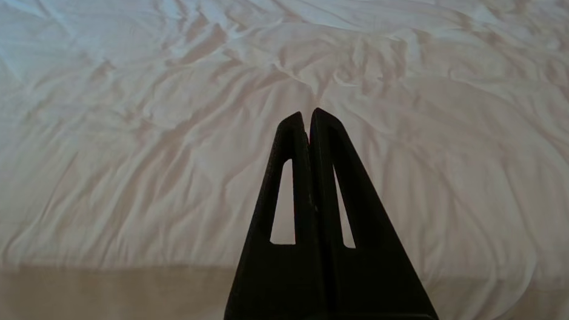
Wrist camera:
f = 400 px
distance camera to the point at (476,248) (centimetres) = 40.9
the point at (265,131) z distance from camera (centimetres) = 48.4
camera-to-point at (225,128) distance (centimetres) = 48.3
